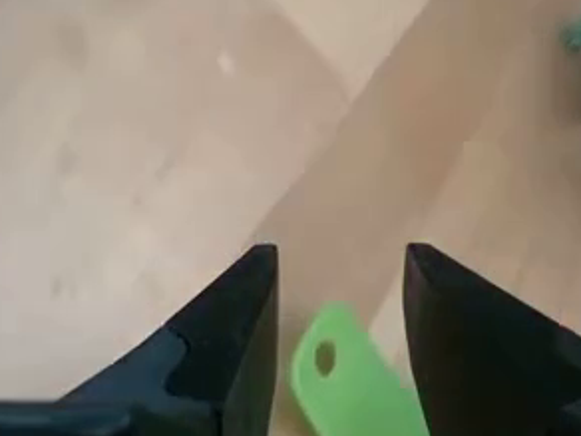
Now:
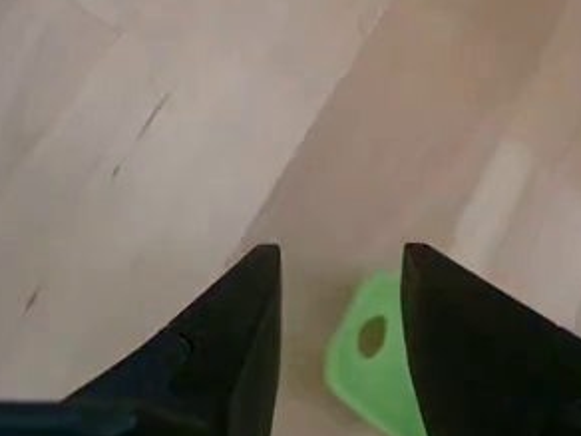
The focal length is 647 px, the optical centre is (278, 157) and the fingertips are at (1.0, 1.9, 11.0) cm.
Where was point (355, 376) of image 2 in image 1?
[316, 391]
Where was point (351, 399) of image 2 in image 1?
[311, 412]
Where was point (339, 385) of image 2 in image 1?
[303, 397]
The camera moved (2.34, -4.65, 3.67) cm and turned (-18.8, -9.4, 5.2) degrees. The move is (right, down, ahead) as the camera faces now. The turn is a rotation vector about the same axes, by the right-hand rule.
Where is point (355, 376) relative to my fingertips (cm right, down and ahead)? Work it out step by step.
Match in image 1: (316, 391)
Lens distortion: small
With the camera's turn undone = (316, 391) rotated by (18.8, 9.4, -5.2) degrees = (431, 163)
Shift in y = 163 - 376 = -213 px
Pixels from centre = 163 - 157 = 6 px
Depth = (focal length * move down - pixels from centre * move ahead) / shift = (647 * (-4.65) - 6 * 3.67) / (-213) = (-3008.55 - 22.02) / (-213) = -3030.57 / (-213) = 14.2 cm
Right of the camera = (x - centre x) * depth / focal length = (355 - 278) * 14.2 / 647 = 1.7 cm
Down from the camera = (y - centre y) * depth / focal length = (376 - 157) * 14.2 / 647 = 4.8 cm
From the fingertips = (right, down, depth) - fingertips = (1.7, 4.8, 14.2) - (1.0, 1.9, 11.0) = (0.7, 2.9, 3.2) cm
Between the fingers? no
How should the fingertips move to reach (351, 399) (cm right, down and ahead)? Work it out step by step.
Match in image 1: (311, 412)
Lens distortion: small
With the camera's turn undone = (311, 412) rotated by (18.8, 9.4, -5.2) degrees = (427, 182)
Shift in y = 182 - 399 = -217 px
Pixels from centre = 182 - 157 = 25 px
Depth = (focal length * move down - pixels from centre * move ahead) / shift = (647 * (-4.65) - 25 * 3.67) / (-217) = (-3008.55 - 91.75) / (-217) = -3100.3 / (-217) = 14.3 cm
Right of the camera = (x - centre x) * depth / focal length = (351 - 278) * 14.3 / 647 = 1.6 cm
Down from the camera = (y - centre y) * depth / focal length = (399 - 157) * 14.3 / 647 = 5.3 cm
From the fingertips = (right, down, depth) - fingertips = (1.6, 5.3, 14.3) - (1.0, 1.9, 11.0) = (0.6, 3.4, 3.3) cm
Between the fingers? no
